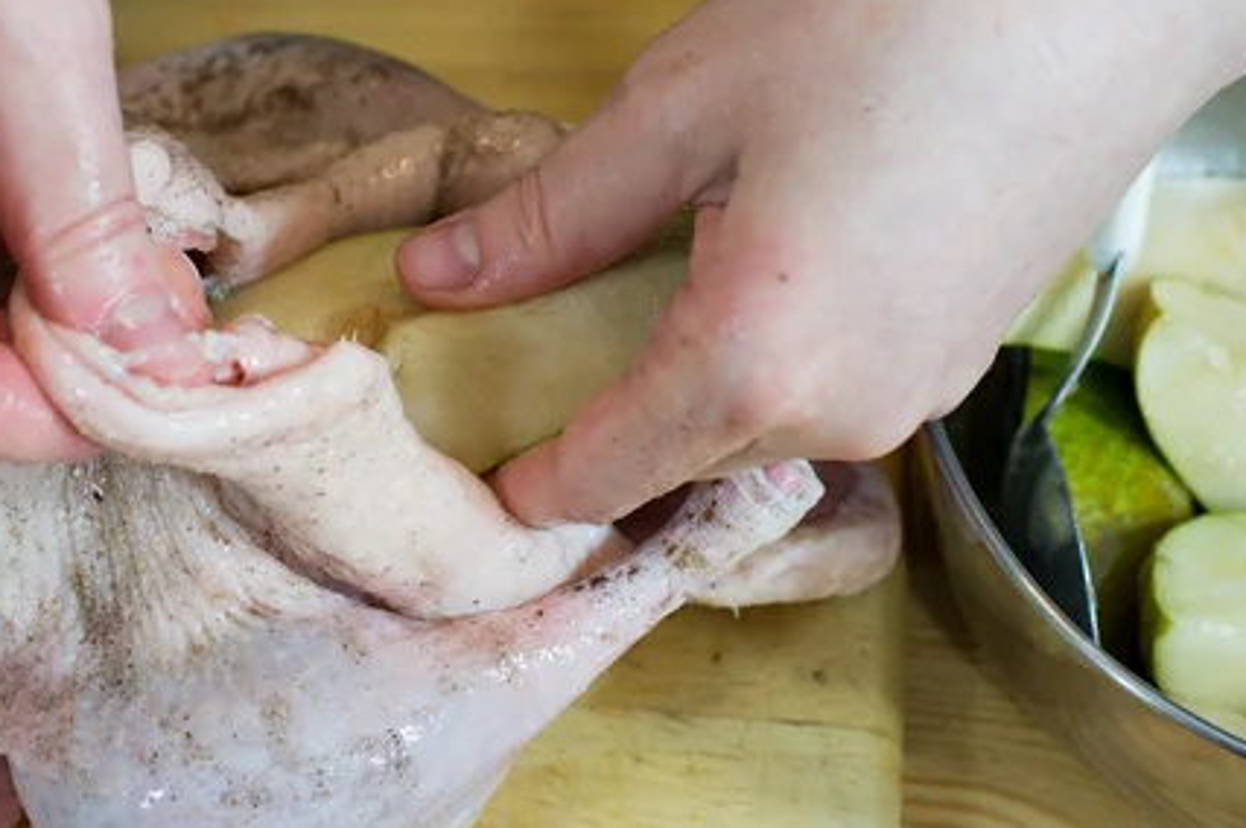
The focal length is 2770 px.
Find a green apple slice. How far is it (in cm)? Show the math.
Pixel: (1110, 485)
Edge pixels: (1063, 357), (1130, 651)
Size in the image = √((1130 − 1063)² + (651 − 357)²) = 302 px
Actual size ≈ 5.5 cm
Depth = focal length × actual size / size in the image = 2770 × 5.5 / 302 = 50.4 cm
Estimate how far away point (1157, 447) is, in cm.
50.7
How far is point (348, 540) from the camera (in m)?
0.433
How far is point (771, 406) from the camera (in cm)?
38.9
